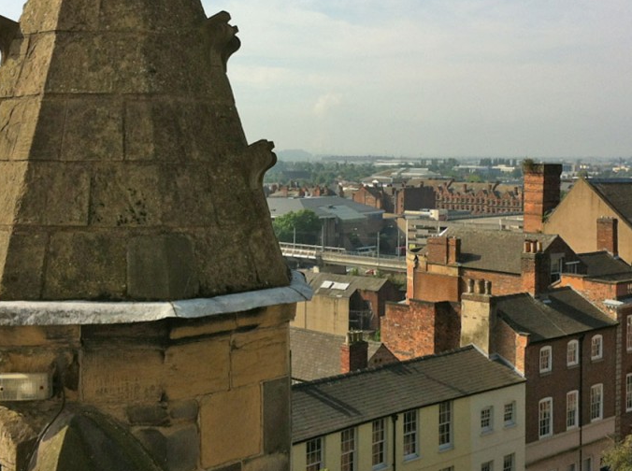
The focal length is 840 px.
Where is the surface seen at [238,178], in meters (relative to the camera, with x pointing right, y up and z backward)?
(-0.44, 0.32, -4.78)

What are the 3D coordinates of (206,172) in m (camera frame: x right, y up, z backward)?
(-0.60, 0.35, -4.63)

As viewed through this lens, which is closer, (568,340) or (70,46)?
(70,46)

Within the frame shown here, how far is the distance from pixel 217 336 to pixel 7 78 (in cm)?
187

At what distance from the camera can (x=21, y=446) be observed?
4.32 metres

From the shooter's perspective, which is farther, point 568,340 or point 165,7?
point 568,340

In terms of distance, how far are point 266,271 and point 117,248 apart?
0.86 meters

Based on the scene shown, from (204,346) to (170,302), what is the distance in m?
0.35

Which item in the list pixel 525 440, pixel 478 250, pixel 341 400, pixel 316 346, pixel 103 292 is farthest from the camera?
pixel 478 250

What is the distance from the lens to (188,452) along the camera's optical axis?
447 cm

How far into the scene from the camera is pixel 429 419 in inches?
1096

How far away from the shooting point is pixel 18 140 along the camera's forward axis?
4.53m

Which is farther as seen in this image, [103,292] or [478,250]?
[478,250]

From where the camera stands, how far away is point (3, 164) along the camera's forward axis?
4.57 metres

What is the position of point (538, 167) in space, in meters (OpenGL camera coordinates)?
(14.31, 4.35, -53.79)

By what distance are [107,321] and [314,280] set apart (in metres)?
67.1

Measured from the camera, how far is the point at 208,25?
4872 millimetres

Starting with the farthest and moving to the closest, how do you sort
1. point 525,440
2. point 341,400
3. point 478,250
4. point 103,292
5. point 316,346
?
1. point 478,250
2. point 316,346
3. point 525,440
4. point 341,400
5. point 103,292

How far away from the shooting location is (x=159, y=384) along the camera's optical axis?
4.39 meters

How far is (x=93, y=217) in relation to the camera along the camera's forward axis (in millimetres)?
4374

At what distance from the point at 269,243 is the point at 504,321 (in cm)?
2844

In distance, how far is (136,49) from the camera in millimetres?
4614

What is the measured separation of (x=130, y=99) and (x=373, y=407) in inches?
893
